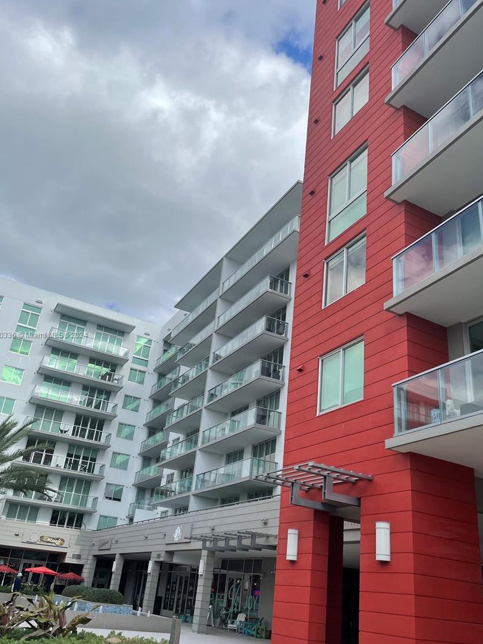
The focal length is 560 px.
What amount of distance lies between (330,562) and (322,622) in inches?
66.6

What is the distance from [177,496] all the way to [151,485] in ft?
46.8

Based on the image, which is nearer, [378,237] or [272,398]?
[378,237]

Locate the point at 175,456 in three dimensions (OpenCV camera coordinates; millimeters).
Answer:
(-4238, 8569, 35827)

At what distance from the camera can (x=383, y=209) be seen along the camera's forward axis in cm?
1295

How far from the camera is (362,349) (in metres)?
12.3

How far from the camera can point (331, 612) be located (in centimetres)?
1266

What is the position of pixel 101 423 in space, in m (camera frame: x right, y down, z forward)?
(-12.05, 8.74, 48.41)

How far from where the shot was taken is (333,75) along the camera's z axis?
1765cm

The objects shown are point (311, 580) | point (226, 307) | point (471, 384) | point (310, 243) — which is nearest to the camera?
point (471, 384)

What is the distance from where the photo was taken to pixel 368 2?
1662cm

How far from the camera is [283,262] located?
102 feet

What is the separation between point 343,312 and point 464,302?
3.13 m

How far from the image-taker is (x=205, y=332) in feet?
124

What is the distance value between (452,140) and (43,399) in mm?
40536

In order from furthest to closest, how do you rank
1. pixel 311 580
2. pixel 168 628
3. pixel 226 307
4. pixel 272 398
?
1. pixel 226 307
2. pixel 272 398
3. pixel 168 628
4. pixel 311 580

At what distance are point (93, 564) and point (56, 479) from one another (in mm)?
7172

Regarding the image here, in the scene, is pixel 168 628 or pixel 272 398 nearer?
pixel 168 628

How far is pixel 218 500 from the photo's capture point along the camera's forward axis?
104ft

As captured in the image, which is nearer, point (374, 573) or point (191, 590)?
point (374, 573)

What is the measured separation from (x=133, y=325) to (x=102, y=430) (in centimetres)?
987

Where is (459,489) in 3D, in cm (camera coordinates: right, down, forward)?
(395, 304, 1004)

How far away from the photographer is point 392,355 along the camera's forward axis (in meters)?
11.1
